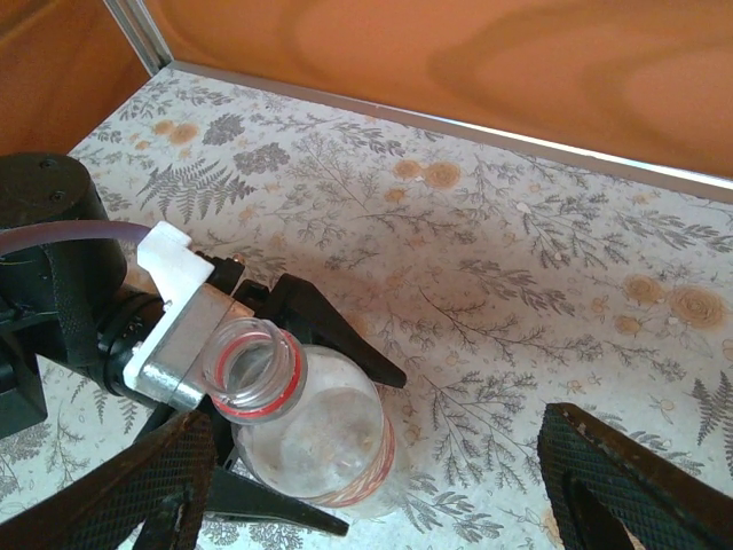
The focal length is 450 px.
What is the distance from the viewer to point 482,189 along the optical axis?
18.15 inches

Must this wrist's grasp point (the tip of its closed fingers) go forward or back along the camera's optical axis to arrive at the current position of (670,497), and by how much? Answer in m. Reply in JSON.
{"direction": "back", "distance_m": 0.040}

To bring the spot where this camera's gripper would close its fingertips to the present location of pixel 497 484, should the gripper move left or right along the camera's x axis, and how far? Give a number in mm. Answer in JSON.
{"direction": "right", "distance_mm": 90}

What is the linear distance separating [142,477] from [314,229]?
1.352ft

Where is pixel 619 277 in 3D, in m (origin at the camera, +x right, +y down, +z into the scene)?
(0.217, -0.001, 0.384)

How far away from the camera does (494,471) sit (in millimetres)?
321

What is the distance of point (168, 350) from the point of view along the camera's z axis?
0.529 ft

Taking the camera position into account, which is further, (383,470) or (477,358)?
(477,358)

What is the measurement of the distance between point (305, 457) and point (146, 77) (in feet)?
2.62

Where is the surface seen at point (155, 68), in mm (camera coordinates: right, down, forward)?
(-358, -355, 743)

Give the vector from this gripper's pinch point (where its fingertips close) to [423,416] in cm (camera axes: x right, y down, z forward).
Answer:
(4.1, 7.6, 25.4)

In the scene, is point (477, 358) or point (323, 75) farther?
point (323, 75)

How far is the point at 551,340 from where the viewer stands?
0.36 metres

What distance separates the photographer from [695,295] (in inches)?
14.35

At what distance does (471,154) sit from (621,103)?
5.93 inches

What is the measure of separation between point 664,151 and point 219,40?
602 millimetres

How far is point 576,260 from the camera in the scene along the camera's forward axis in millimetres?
400

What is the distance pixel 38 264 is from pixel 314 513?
163 mm

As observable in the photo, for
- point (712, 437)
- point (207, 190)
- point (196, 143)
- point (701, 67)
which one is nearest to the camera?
point (712, 437)

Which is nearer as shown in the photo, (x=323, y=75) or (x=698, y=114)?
(x=698, y=114)

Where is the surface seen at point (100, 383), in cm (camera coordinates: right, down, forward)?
(-14.4, 5.6, 23.8)

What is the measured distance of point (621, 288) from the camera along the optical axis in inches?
14.91

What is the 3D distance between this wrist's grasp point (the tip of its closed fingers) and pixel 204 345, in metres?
0.09

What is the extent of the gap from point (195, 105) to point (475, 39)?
39.5 centimetres

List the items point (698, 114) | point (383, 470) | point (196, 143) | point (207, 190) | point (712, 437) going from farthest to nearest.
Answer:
point (196, 143)
point (207, 190)
point (698, 114)
point (712, 437)
point (383, 470)

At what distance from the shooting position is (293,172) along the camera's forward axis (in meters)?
0.52

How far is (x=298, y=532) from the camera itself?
321 mm
